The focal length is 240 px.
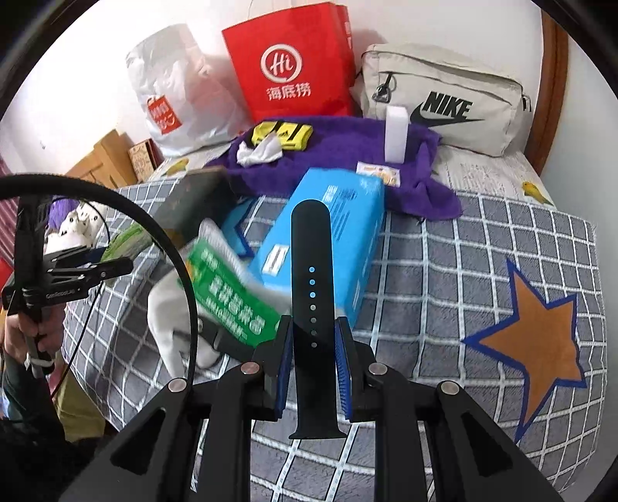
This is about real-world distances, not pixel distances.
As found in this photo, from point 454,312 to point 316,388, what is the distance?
15.6cm

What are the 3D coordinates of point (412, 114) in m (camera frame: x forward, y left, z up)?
(0.333, -0.173, 0.259)

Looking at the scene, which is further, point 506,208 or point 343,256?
point 506,208

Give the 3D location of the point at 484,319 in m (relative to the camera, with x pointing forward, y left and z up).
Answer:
(0.182, -0.164, -0.055)

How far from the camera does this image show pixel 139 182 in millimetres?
803

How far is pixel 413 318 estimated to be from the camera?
0.20 metres

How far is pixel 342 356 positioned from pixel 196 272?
6.06 inches

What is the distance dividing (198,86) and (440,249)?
0.53 meters

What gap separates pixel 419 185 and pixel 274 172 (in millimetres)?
184

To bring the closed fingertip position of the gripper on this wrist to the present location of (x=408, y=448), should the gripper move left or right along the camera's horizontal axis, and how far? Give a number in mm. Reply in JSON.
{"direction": "right", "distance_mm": 23}

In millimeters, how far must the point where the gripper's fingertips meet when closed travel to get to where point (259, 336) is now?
77

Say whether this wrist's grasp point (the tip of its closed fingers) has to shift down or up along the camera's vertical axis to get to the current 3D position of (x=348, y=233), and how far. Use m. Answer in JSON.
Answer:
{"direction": "up", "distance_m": 0.060}

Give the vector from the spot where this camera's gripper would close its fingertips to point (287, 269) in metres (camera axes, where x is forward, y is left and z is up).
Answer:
(0.051, 0.021, 0.031)

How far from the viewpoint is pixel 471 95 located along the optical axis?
272 mm

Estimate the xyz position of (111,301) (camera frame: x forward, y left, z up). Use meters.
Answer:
(0.265, 0.313, -0.060)

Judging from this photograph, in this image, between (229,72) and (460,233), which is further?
(229,72)

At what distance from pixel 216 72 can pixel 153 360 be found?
65.7 cm

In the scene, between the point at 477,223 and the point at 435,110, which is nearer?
the point at 477,223

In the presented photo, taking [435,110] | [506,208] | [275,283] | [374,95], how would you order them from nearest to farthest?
[275,283] < [506,208] < [435,110] < [374,95]

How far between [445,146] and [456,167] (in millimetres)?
71

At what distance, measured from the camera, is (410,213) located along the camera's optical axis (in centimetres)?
25.8

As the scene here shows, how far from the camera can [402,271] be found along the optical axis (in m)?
0.23

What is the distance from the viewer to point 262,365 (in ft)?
0.27

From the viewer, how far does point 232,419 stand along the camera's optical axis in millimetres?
53

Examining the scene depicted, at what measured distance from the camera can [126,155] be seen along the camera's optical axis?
0.71 metres

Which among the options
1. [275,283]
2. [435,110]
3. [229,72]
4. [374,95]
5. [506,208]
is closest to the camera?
[275,283]

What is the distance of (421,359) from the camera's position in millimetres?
170
